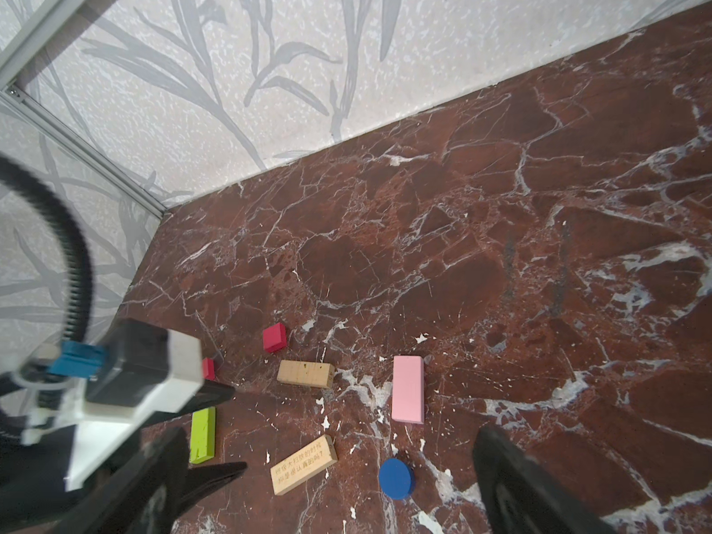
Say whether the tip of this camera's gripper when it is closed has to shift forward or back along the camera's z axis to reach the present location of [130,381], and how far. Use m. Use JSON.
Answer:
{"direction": "forward", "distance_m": 0.039}

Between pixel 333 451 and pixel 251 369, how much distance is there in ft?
0.56

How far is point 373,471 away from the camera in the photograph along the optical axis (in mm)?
302

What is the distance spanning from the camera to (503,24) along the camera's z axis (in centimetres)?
48.0

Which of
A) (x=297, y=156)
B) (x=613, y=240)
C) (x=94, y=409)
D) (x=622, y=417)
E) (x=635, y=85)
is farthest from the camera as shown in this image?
(x=297, y=156)

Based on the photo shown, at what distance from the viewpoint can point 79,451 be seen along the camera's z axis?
14.9 centimetres

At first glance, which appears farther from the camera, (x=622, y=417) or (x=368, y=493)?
(x=368, y=493)

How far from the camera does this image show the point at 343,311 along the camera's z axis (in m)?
0.41

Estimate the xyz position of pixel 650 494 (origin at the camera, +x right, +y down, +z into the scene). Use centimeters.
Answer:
(20.8, 15.1, 23.4)

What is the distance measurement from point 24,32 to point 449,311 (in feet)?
2.76

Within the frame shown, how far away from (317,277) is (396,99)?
0.36m

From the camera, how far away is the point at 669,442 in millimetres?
244

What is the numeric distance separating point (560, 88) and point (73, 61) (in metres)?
0.86

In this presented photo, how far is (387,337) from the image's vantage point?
14.46 inches

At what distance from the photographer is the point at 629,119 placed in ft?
1.27

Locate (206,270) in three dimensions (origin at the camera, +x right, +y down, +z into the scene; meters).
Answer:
(-0.307, 0.007, 0.587)

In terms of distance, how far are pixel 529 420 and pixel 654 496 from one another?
79 mm

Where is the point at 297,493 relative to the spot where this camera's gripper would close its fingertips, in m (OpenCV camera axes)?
(-0.054, 0.178, 0.225)

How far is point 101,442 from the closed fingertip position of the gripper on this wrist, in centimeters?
14.0

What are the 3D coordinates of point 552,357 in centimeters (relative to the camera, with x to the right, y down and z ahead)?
(17.9, 7.9, 29.7)

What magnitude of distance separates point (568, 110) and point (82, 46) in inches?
32.49

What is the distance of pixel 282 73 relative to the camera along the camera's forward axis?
54.8 cm

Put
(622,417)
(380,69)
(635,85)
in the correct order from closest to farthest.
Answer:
(622,417), (635,85), (380,69)

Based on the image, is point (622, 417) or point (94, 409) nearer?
point (94, 409)

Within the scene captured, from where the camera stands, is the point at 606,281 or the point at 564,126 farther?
the point at 564,126

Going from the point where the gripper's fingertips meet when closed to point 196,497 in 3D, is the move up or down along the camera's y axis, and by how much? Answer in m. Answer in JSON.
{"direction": "down", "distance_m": 0.103}

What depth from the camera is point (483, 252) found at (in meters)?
0.38
